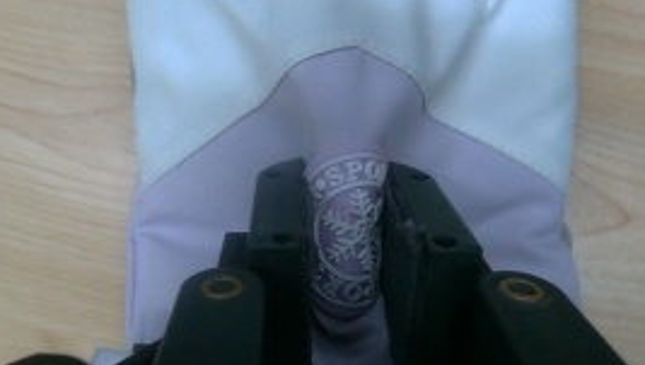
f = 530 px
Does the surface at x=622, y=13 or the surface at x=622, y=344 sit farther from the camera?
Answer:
The surface at x=622, y=13
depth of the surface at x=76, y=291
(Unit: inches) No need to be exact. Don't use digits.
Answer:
Five inches
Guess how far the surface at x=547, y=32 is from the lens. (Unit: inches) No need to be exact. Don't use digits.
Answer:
Four inches
